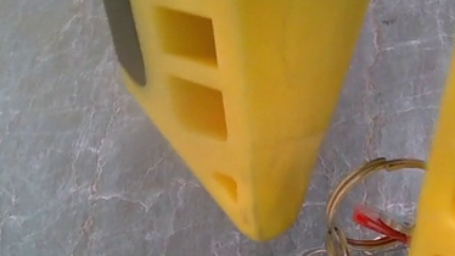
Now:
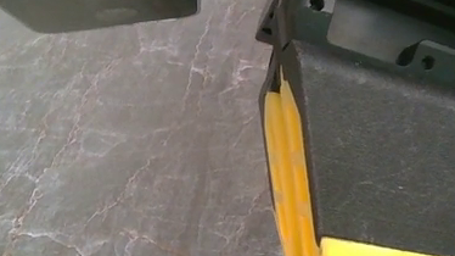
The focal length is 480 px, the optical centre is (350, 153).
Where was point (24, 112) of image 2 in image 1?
[75, 93]
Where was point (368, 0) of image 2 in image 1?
moved
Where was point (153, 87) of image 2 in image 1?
hidden
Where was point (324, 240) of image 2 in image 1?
moved
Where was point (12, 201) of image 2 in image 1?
[84, 173]
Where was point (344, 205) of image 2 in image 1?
moved
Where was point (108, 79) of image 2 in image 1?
hidden
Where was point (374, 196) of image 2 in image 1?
moved
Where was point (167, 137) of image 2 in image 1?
hidden
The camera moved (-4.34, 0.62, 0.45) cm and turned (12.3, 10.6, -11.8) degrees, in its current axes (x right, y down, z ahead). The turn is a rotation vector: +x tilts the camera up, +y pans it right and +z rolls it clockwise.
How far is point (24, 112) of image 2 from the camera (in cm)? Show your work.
Same point in image 1: (75, 93)
Lens distortion: small
With the camera's turn undone = (75, 93) rotated by (-12.3, -10.6, 11.8) degrees = (-41, 124)
Shift in x = -41 − 24 = -65 px
Pixels from centre = -41 − 350 = -391 px
Depth = (focal length × move right − pixels from centre × move ahead) / shift = (480 × (-4.34) − (-391) × 0.45) / (-65) = (-2083.2 − (-175.95)) / (-65) = -1907.25 / (-65) = 29.3 cm
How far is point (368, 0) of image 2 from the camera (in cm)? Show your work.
Same point in image 1: it moved, so can't triangulate
Estimated depth ≈ 9.9 cm
